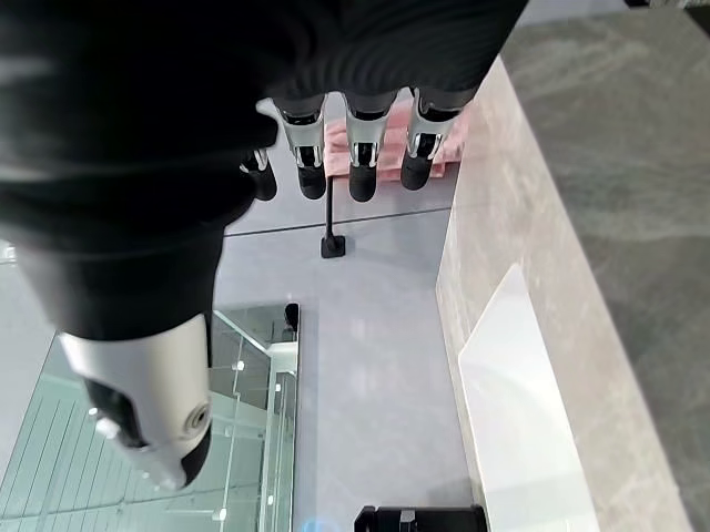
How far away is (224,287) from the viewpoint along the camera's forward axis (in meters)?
0.800

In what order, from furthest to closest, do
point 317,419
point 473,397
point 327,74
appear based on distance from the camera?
point 317,419, point 473,397, point 327,74

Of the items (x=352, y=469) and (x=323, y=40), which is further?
(x=352, y=469)

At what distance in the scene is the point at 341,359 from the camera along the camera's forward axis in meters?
0.674

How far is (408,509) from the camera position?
18.79 inches

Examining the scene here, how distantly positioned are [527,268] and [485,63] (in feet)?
0.631

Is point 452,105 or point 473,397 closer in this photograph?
point 452,105

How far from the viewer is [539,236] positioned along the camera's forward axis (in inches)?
8.84

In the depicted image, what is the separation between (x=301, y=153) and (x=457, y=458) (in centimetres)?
56.7

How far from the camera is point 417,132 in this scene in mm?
146

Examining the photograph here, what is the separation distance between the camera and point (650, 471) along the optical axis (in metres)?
0.145

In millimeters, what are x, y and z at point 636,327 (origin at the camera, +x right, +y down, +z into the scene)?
(134, 19, 156)

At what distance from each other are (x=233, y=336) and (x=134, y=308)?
27.94 inches

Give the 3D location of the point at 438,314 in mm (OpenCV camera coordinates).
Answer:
(198, 57, 672)

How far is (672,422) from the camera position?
13.9 cm

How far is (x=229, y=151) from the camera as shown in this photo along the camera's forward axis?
61 millimetres

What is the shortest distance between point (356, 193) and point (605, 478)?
0.192 metres

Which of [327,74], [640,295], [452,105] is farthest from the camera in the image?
[640,295]

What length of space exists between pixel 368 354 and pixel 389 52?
625 mm

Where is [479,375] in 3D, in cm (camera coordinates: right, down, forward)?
(20.9, 13.2, 51.0)

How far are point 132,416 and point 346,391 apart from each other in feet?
1.951

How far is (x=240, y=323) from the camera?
2.476 feet

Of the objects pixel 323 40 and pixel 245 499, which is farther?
pixel 245 499
